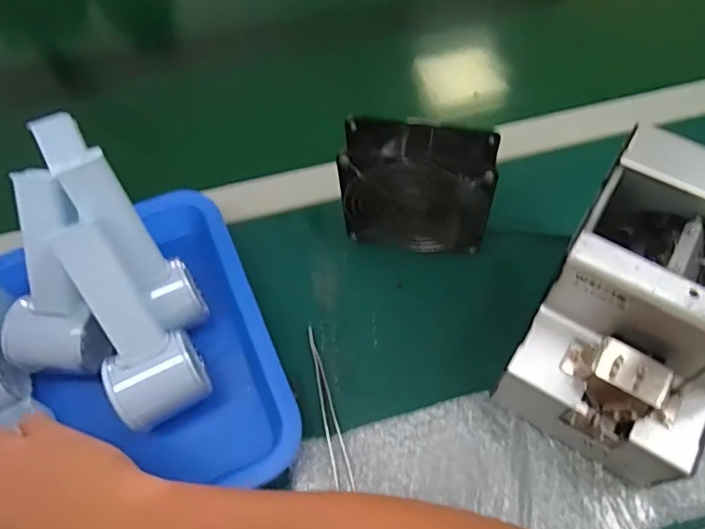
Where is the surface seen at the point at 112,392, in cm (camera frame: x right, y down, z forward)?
(-16.3, 8.7, 38.2)

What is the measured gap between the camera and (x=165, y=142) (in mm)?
1022

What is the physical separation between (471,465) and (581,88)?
73.6cm

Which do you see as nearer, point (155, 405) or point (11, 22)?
point (155, 405)

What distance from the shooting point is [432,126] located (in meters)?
0.39

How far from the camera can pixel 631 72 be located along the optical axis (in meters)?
0.85

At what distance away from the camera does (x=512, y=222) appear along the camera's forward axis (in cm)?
48.4

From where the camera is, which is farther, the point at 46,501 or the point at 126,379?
the point at 126,379

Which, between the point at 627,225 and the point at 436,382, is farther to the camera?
the point at 436,382

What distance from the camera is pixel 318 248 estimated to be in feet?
1.58

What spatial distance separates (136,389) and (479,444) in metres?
0.25

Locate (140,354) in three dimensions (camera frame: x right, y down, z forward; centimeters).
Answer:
(-15.0, 6.4, 39.8)

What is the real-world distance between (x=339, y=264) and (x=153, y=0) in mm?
795

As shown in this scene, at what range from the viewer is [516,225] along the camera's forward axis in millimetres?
482

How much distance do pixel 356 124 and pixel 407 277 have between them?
0.14 metres

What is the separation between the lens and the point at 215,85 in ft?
3.43

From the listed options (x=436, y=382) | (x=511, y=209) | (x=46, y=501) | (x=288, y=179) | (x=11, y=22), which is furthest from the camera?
(x=11, y=22)

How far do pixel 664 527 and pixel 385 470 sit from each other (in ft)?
0.65

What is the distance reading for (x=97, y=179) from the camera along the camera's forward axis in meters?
0.38

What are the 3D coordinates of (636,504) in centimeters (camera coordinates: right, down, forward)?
(20.0, 17.0, 36.6)

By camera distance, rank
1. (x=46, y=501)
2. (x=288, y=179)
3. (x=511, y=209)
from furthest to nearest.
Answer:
(x=288, y=179) → (x=511, y=209) → (x=46, y=501)

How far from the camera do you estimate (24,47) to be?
0.84m

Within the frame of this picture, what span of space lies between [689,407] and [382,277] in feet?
0.82
